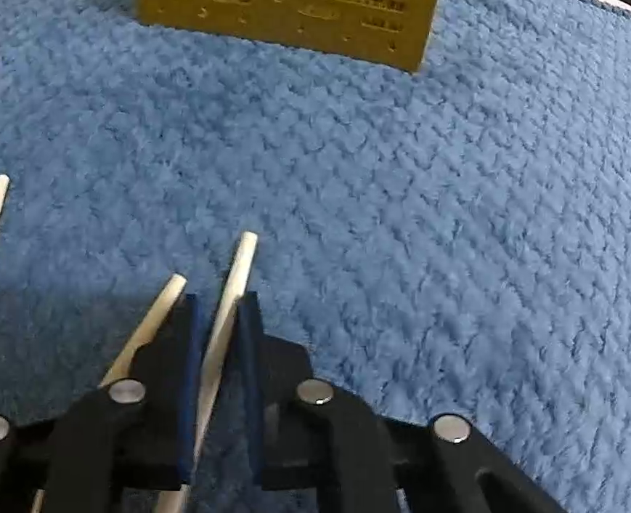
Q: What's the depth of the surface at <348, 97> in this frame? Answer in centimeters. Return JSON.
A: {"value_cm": 18.9}
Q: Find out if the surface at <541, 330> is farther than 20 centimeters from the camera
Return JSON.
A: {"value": false}
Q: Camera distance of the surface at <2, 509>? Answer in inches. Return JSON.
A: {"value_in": 1.8}
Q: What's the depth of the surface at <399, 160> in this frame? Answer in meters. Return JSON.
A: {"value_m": 0.172}
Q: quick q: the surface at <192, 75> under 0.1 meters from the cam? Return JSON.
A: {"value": false}
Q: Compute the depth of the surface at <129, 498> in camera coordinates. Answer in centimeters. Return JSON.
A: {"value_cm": 9.8}
